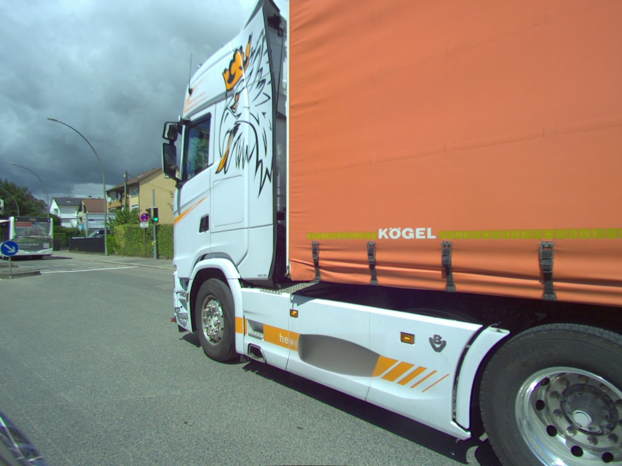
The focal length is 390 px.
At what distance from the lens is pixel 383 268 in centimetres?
551

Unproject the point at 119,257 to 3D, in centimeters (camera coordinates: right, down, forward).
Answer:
(-1398, 173, 2839)

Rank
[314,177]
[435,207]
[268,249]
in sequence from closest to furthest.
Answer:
1. [435,207]
2. [314,177]
3. [268,249]

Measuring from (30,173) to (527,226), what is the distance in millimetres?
54987

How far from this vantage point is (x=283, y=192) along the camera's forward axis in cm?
364

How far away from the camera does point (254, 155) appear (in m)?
3.95

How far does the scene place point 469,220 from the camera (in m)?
2.31

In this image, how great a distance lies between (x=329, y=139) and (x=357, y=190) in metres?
1.65

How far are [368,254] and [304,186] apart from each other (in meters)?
1.60

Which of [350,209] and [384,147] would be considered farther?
[384,147]

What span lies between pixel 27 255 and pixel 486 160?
32.0 m

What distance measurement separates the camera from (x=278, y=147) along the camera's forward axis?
365 cm

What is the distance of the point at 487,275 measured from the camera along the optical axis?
2.26m

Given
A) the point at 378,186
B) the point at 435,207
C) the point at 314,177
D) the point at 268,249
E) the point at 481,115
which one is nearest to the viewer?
the point at 481,115

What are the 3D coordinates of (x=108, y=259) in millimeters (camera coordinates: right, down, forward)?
(-14389, 1876, 27578)

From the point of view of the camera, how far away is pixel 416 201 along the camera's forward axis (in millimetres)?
2963

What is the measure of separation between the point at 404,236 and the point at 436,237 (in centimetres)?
21

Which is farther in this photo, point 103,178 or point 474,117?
point 103,178

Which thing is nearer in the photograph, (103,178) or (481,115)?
(481,115)

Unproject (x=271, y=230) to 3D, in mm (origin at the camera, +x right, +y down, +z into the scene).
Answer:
(-381, -18, 3760)

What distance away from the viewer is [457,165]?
2.36 metres

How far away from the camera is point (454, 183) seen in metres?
2.37

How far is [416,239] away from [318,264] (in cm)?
85
